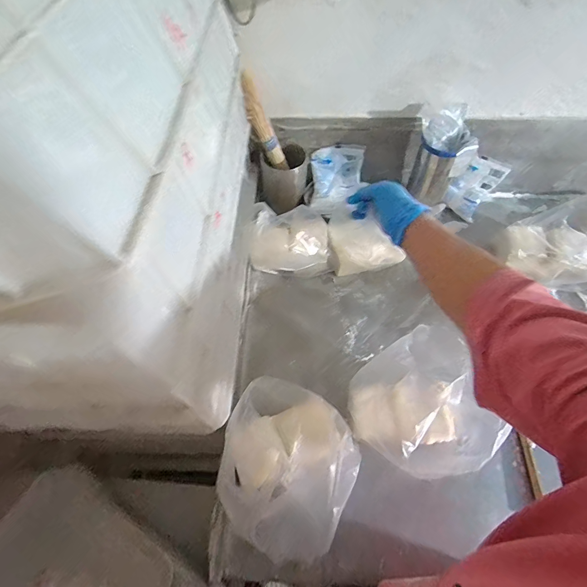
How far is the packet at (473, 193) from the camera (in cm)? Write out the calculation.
Edges: (494, 160), (453, 211)
True size ≈ 15.5 cm
Apparent size = sqrt((494 - 453)^2 + (211 - 160)^2) = 65 px
Focal length ≈ 340 px
Distance from the camera = focal length * true size / apparent size = 340 * 15.5 / 65 = 81.1 cm
